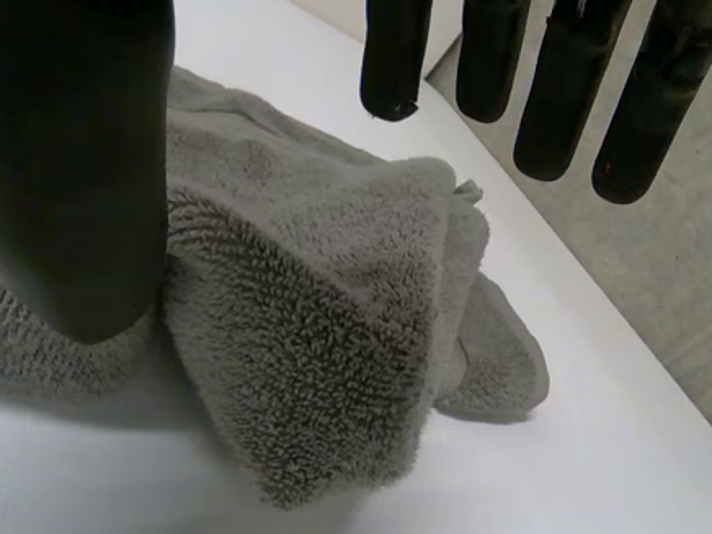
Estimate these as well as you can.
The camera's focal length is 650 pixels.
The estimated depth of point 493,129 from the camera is 91cm.
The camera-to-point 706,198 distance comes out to 68cm.
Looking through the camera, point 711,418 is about 64cm away.
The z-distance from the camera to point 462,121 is 94cm.
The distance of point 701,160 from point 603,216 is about 12cm.
